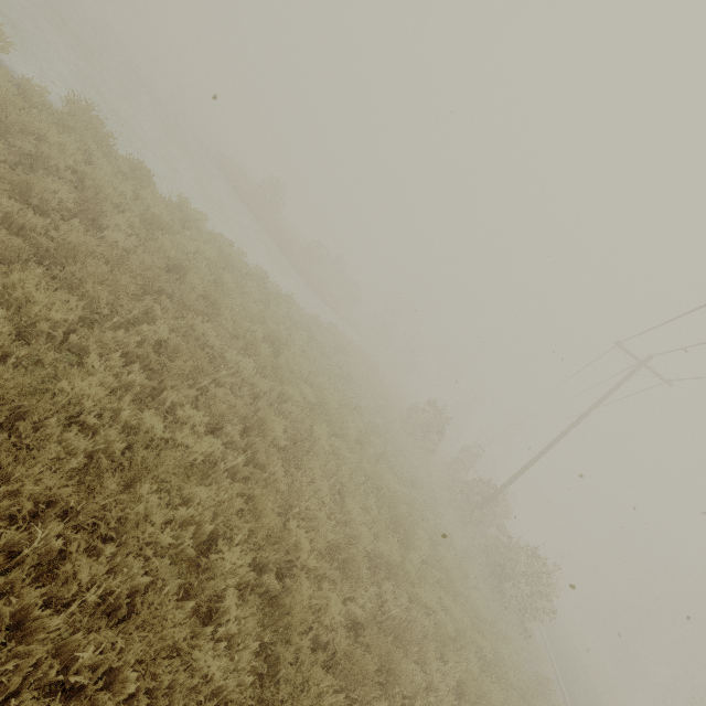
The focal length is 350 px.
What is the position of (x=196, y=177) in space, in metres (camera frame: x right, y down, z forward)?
(-7.57, -8.53, 17.11)

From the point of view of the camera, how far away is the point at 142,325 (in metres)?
5.32

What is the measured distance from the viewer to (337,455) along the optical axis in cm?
920

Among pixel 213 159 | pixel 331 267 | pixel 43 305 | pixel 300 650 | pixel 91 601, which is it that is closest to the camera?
pixel 91 601

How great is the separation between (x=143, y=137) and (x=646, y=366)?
78.5 ft

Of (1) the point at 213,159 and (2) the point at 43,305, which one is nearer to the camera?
(2) the point at 43,305

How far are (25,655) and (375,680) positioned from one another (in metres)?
3.86

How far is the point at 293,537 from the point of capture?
15.5 feet

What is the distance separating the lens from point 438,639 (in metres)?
7.34

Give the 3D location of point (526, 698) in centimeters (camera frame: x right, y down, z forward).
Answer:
(474, 944, 963)

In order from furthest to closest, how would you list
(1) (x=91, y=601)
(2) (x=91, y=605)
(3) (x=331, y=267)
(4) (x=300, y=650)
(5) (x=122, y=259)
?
(3) (x=331, y=267), (5) (x=122, y=259), (4) (x=300, y=650), (2) (x=91, y=605), (1) (x=91, y=601)

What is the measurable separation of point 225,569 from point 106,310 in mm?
3645

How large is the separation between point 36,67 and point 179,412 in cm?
1072

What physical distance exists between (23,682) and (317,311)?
21.3m

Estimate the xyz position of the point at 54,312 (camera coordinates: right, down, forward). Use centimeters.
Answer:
(-316, -43, 374)

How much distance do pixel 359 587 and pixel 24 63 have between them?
13.7m

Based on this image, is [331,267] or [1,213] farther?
[331,267]

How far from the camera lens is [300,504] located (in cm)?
559

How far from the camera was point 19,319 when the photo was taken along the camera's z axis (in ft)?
11.7

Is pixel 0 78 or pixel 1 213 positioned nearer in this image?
pixel 1 213

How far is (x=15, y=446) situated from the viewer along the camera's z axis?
3162mm
